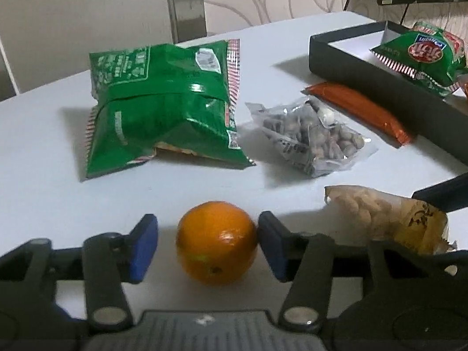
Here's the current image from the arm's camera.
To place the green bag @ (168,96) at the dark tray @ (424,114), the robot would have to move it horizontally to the right in the image.
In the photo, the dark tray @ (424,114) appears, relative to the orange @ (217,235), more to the right.
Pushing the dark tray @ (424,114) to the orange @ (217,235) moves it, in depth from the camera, closer
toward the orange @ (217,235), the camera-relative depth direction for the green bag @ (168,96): closer
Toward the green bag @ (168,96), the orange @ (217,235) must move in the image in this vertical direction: up.
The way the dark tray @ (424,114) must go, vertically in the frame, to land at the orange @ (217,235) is down.
